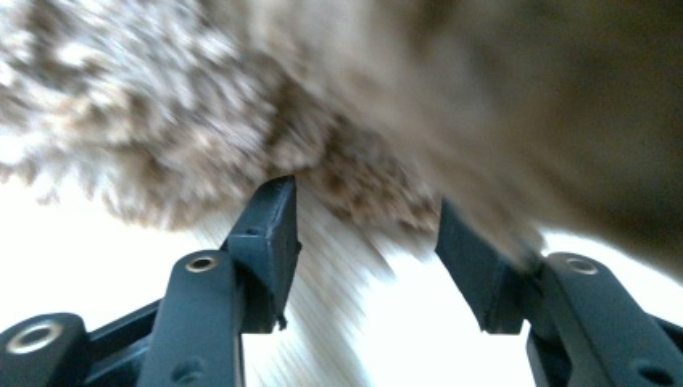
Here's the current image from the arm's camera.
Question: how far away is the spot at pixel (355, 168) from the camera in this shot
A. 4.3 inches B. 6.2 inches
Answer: A

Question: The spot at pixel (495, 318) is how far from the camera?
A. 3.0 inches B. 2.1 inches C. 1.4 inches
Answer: A

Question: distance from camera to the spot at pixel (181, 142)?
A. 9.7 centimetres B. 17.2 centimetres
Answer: A

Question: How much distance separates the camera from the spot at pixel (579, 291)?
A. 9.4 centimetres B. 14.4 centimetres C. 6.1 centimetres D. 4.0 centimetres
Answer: C

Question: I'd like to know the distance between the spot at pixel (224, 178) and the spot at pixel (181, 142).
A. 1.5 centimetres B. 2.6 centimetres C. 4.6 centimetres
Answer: A

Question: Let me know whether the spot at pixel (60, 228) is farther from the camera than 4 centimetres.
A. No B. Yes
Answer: B

